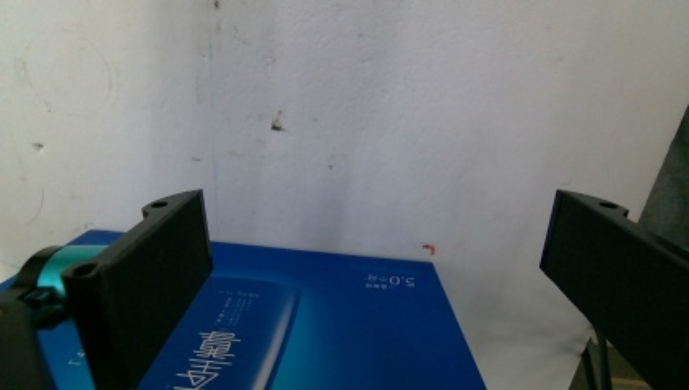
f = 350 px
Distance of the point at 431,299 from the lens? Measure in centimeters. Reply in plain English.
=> It's 20.9 centimetres away.
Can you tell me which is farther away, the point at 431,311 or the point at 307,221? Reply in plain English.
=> My answer is the point at 307,221.
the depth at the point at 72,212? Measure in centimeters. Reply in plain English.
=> About 23.7 centimetres.
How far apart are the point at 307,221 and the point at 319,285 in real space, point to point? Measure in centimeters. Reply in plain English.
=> I'd say 4.8 centimetres.
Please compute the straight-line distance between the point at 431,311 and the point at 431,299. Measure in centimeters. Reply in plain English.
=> I get 1.0 centimetres.
